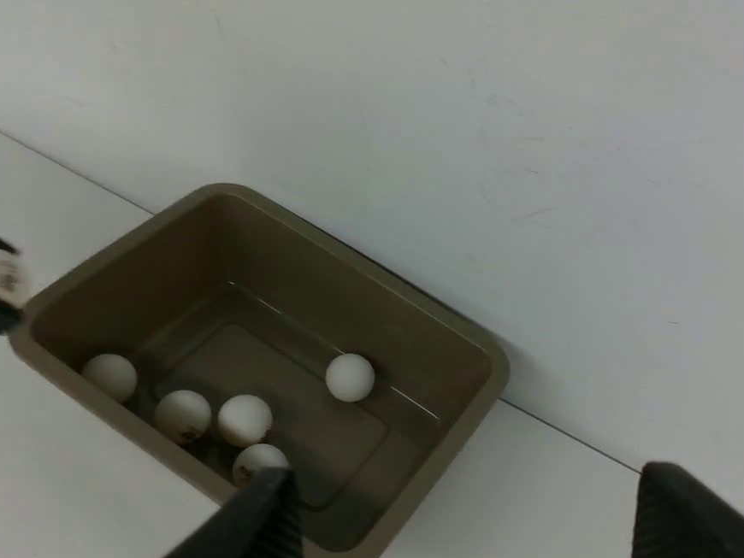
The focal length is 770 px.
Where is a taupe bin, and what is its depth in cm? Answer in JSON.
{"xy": [225, 296], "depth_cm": 71.0}
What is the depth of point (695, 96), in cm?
44.6
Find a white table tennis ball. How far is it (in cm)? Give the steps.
Location: (350, 374)
Opposite edges: (326, 378), (374, 378)
Apparent size = 374 - 326 = 48 px
Physical size: about 4.0 cm
Depth = focal length * physical size / apparent size = 770 * 4.0 / 48 = 64.2 cm
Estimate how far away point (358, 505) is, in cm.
60.2
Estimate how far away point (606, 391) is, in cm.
64.2
